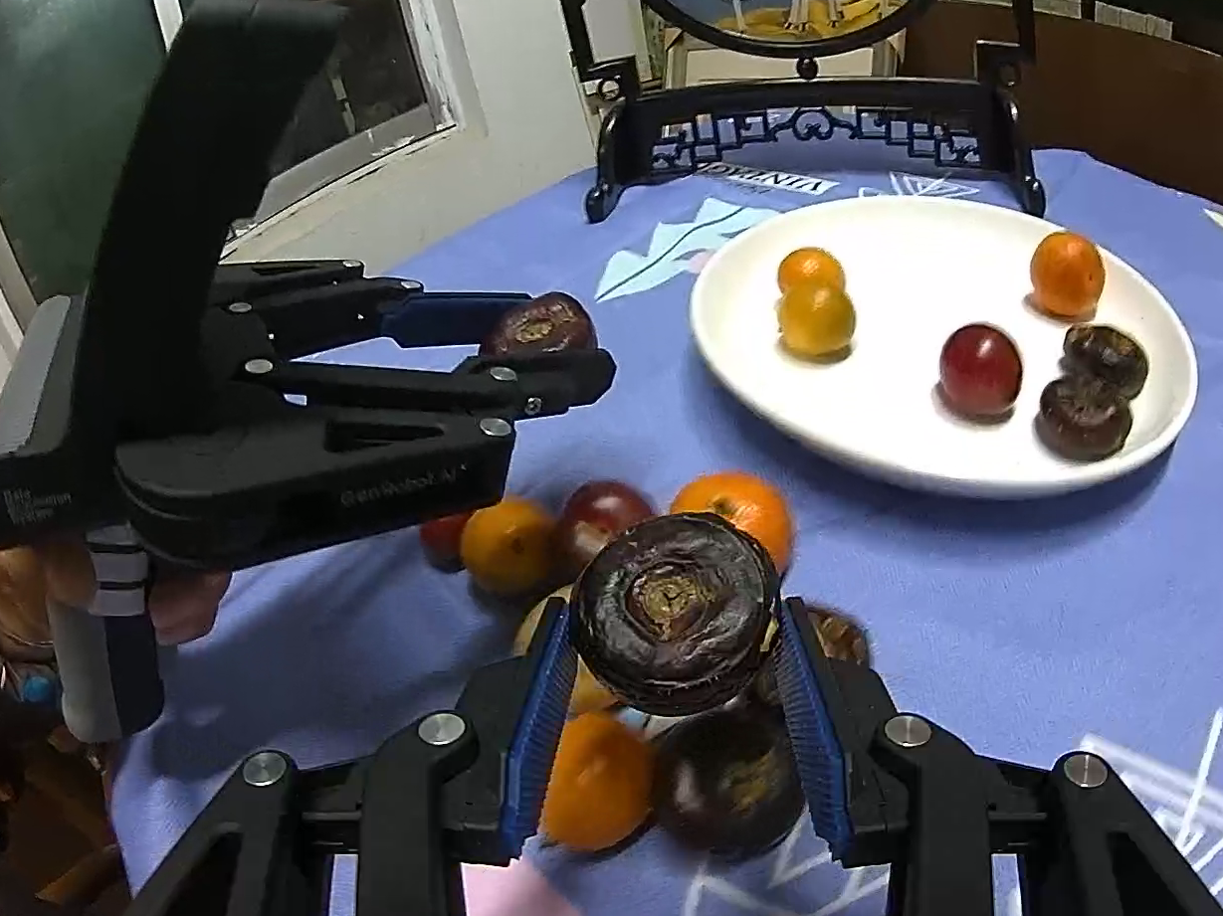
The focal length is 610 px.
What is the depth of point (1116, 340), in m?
0.229
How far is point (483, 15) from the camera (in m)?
1.065
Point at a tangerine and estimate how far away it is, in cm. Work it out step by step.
Pixel: (505, 547)
Endpoints: (504, 595), (508, 497)
Size in pixels = sqrt((508 - 504)^2 + (595 - 497)^2) = 98 px
Real size: about 3.5 cm
Distance from the camera = focal length * real size / size in pixels = 610 * 3.5 / 98 = 21.8 cm
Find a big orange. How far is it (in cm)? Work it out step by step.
Pixel: (736, 497)
Endpoints: (691, 482), (792, 538)
Size in pixels = sqrt((792 - 691)^2 + (538 - 482)^2) = 115 px
Real size: about 3.8 cm
Distance from the camera = focal length * real size / size in pixels = 610 * 3.8 / 115 = 20.2 cm
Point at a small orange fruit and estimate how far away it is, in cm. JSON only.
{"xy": [1069, 269], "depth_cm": 26.0}
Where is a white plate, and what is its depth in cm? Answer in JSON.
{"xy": [930, 265], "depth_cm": 33.8}
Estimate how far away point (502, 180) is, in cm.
131.7
